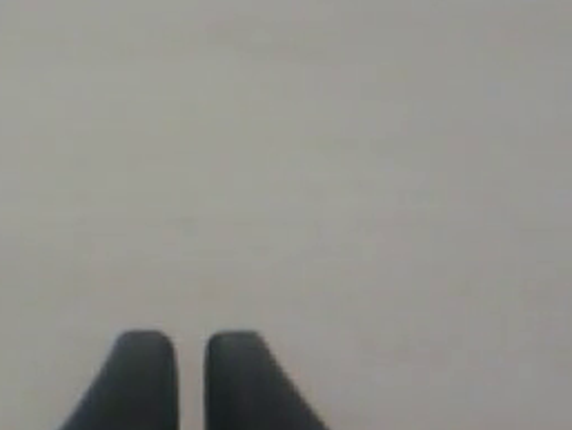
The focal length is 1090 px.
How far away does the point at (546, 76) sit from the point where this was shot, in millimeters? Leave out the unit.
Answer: 542
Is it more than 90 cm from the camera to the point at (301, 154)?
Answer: no
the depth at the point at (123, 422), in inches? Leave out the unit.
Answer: 3.6
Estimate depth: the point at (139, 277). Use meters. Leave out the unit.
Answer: 0.426
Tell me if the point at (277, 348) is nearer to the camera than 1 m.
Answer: yes
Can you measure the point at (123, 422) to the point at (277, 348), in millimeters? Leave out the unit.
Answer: 300
